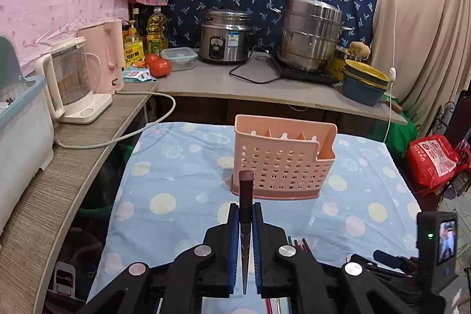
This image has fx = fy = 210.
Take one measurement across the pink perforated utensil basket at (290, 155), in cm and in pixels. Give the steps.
Real size ≈ 15.7 cm
Edge pixels: (279, 199), (286, 118)
Apparent size = √((286 − 279)² + (199 − 118)²) = 81 px
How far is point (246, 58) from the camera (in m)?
0.980
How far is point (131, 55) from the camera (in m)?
0.741
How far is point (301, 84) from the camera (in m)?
0.867
